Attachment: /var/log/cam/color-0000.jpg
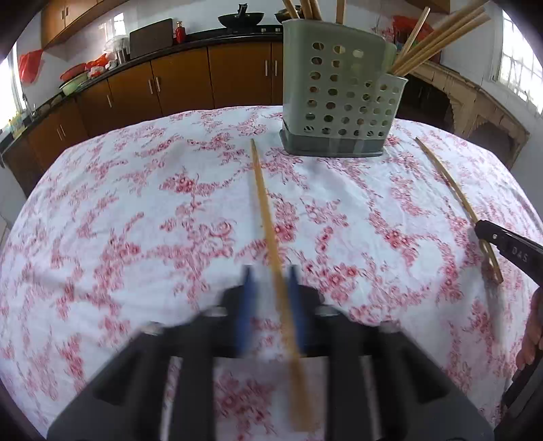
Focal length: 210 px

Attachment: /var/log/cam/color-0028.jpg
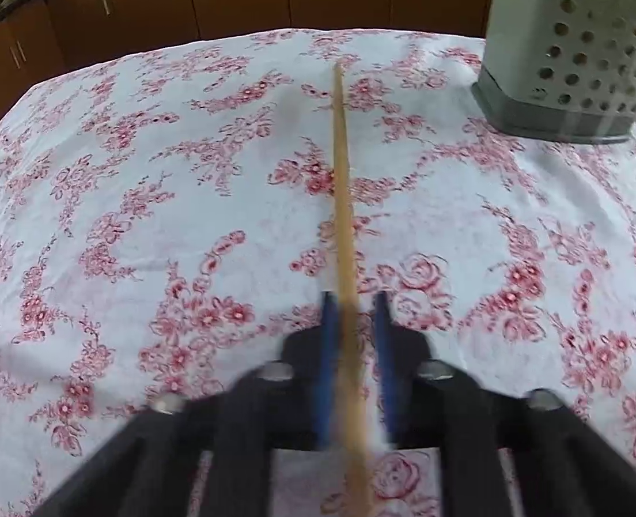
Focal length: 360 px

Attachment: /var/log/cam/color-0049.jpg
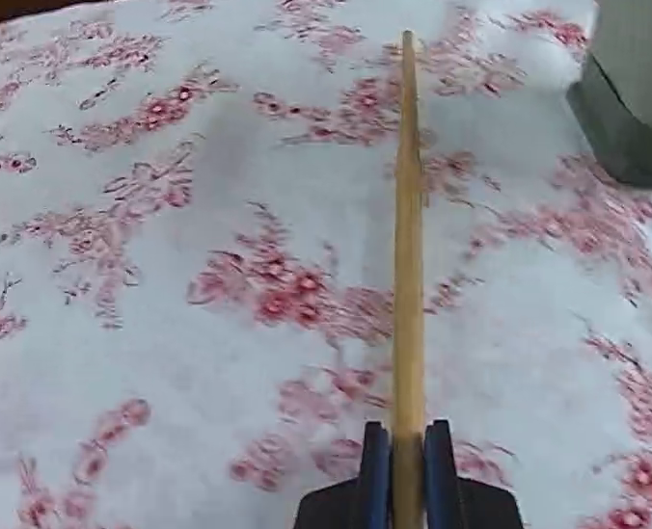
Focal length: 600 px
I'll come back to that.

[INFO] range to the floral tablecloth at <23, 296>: 16.5 cm.
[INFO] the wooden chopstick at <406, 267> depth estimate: 15.7 cm.
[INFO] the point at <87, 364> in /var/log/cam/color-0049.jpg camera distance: 14.8 cm.
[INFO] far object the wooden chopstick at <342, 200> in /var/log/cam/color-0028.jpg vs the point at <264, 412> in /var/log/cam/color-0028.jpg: The wooden chopstick at <342, 200> in /var/log/cam/color-0028.jpg.
